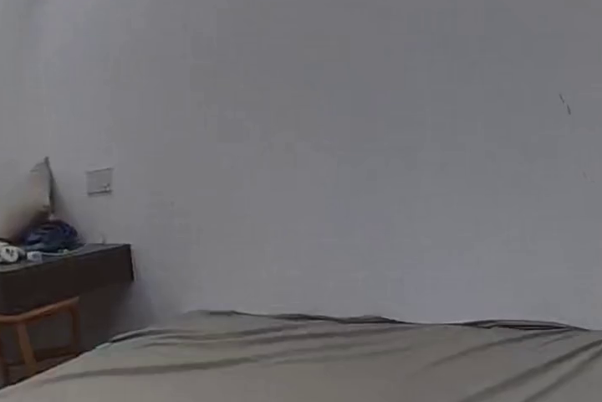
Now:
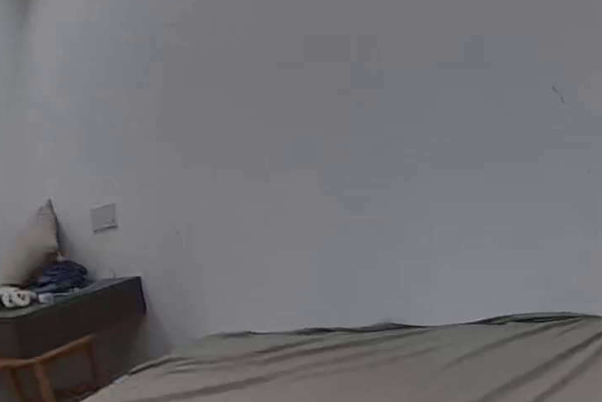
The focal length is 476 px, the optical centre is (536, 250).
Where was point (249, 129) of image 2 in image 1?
[255, 109]
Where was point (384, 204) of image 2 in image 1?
[382, 198]
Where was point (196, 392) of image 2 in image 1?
[177, 367]
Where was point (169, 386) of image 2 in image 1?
[150, 358]
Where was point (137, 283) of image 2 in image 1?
[126, 250]
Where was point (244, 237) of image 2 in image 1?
[239, 216]
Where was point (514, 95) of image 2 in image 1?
[522, 102]
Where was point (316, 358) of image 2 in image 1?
[300, 345]
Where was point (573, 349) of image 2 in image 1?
[558, 359]
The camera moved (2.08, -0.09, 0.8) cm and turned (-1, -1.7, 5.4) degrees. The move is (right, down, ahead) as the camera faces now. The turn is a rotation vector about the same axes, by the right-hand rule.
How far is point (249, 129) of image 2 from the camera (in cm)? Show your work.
In image 1: (255, 109)
Lens distortion: too large to triangulate
Depth by eye ≈ 132.9 cm
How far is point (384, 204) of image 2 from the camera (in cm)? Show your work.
In image 1: (382, 198)
Lens distortion: too large to triangulate
Depth by eye ≈ 136.0 cm
